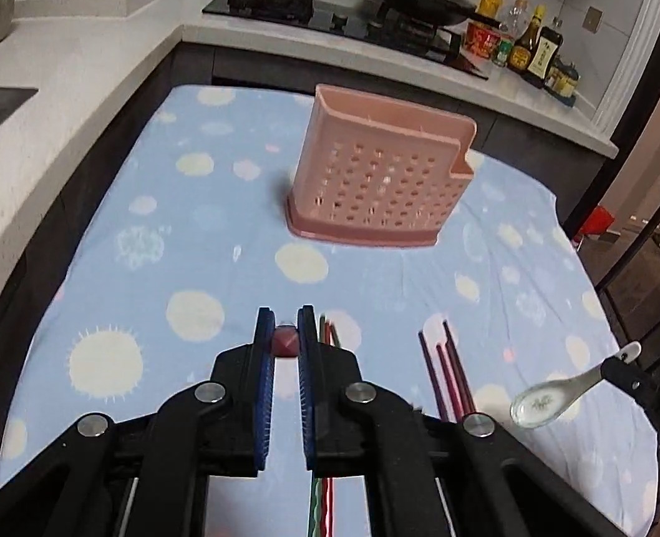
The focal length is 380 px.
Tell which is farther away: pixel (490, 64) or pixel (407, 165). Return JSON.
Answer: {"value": "pixel (490, 64)"}
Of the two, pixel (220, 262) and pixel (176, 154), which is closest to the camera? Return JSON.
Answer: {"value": "pixel (220, 262)"}
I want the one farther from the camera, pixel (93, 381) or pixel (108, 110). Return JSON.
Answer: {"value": "pixel (108, 110)"}
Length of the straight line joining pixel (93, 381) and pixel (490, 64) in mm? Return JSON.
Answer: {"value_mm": 1356}
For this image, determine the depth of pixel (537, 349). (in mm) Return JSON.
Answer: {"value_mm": 391}
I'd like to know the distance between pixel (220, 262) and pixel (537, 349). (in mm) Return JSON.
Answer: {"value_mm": 360}
